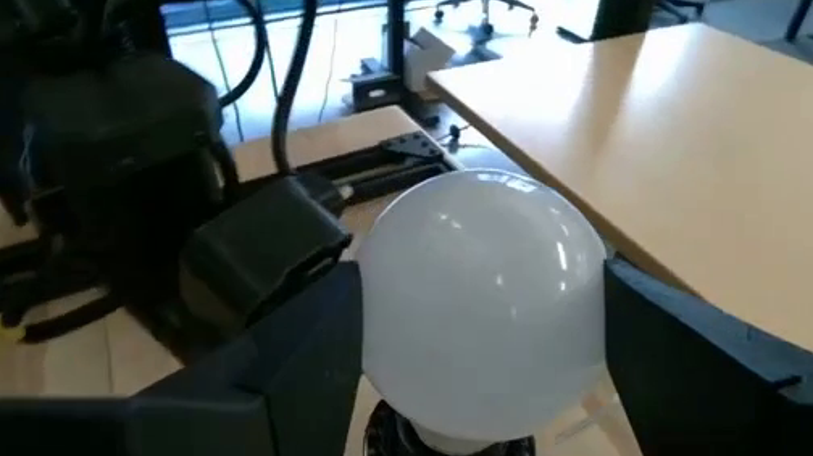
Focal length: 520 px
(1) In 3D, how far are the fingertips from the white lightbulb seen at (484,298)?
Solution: 1.4 cm
